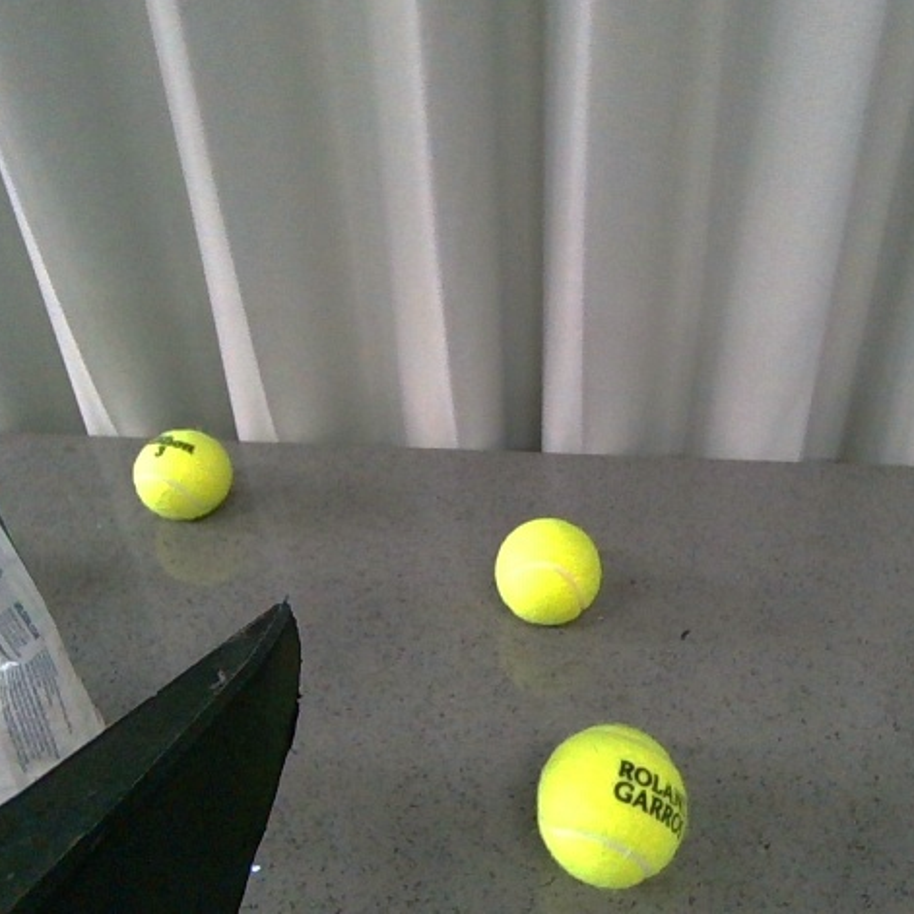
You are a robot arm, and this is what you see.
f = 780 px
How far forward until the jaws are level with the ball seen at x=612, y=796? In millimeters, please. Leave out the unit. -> 138
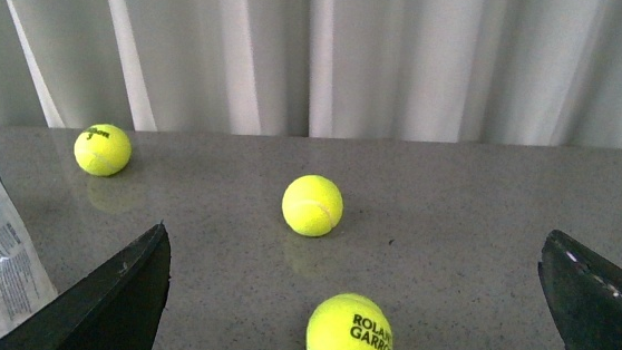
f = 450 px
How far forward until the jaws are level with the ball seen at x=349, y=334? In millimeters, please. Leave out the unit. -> 138
